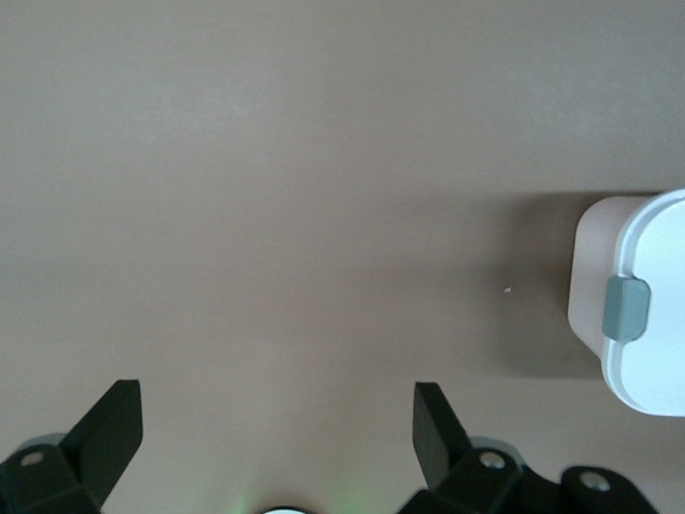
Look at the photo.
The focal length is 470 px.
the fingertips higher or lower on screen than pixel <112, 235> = lower
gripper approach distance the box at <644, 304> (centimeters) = 28.2
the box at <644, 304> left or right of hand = right
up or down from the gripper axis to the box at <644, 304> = down
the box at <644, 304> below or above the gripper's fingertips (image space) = above
